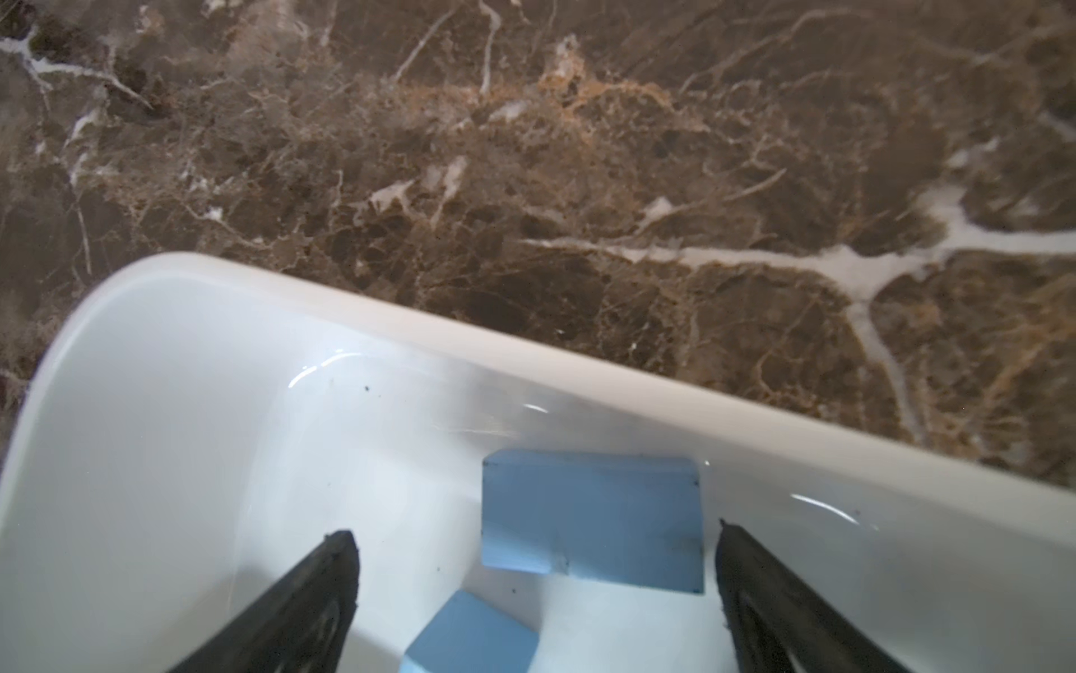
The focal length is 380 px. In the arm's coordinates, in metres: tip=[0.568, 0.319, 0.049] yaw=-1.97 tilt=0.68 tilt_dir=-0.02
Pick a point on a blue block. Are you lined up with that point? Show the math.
Blue block: pixel (592, 519)
Where the gripper would land if it went straight down: (548, 535)
Offset right in the picture ≈ 0.013 m
Offset up in the picture ≈ 0.005 m
Picture right, in the arm's axes = (cos(yaw), sin(yaw)) = (cos(-1.97), sin(-1.97)) = (-0.389, -0.921)
Picture up, in the arm's axes = (-sin(yaw), cos(yaw)) = (0.921, -0.389)
Move = offset right × picture right + offset up × picture up = 0.013 × (-0.389, -0.921) + 0.005 × (0.921, -0.389) = (0.000, -0.014) m
New position = tip + move = (0.568, 0.319) + (0.000, -0.014) = (0.568, 0.305) m
Length of the move = √(0.000² + (-0.014)²) = 0.014 m
Lined up (within 0.02 m)? 0.014 < 0.02, so yes
